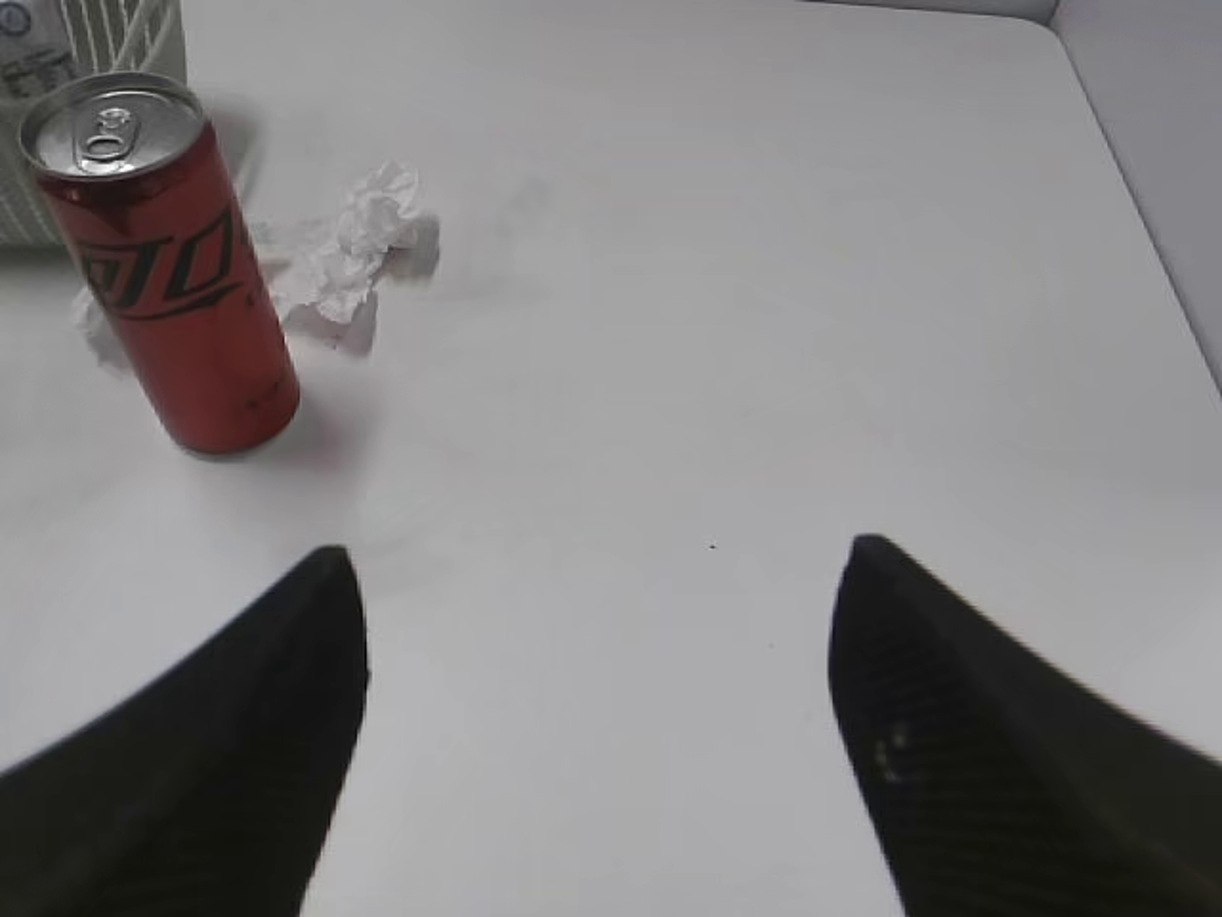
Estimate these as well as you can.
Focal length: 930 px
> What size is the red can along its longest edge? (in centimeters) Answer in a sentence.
The physical length of the red can comes to roughly 14.5 cm.
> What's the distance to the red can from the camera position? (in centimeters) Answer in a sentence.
The camera is separated from the red can by 30.2 cm.
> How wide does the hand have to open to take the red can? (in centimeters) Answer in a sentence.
The estimated width of the red can is 5.5 cm.
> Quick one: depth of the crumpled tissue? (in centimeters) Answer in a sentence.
In camera coordinates, the crumpled tissue has a depth of 44.5 cm.
